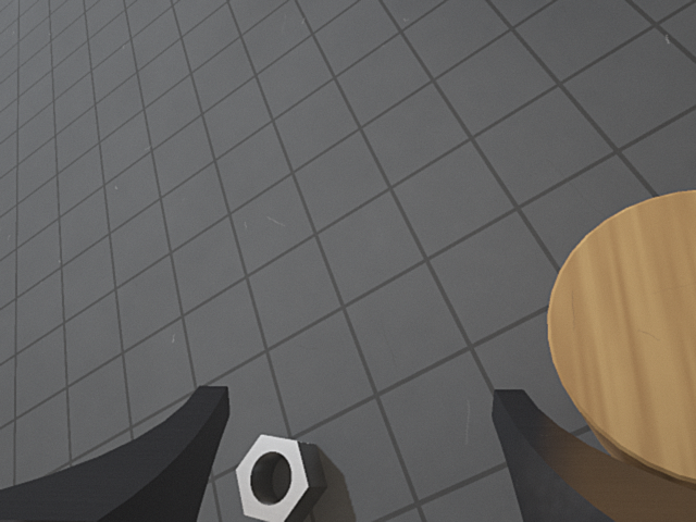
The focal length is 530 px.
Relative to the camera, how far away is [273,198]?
9.54 inches

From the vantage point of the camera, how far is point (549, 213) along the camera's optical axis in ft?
0.594

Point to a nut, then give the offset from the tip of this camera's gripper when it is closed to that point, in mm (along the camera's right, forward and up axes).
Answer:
(262, 480), offset (-32, 84, -50)

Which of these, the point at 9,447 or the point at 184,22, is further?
the point at 184,22

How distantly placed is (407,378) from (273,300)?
0.069 meters

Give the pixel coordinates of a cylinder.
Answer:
(634,335)

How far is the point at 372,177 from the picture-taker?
221mm

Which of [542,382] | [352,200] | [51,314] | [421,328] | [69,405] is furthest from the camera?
[51,314]

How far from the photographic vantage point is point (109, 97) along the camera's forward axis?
1.120 feet

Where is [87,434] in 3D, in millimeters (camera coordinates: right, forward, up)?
(-118, 241, -79)

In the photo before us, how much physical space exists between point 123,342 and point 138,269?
0.037 metres

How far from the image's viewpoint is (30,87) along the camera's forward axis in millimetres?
398

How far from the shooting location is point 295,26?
0.282 meters

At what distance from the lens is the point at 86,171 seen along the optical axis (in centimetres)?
32.1

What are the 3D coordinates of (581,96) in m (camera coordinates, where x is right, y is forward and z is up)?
(0.085, 0.192, 0.060)

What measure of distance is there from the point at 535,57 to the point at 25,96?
0.371 m

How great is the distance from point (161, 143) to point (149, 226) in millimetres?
53

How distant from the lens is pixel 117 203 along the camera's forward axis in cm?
29.5

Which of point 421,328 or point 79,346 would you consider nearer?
point 421,328
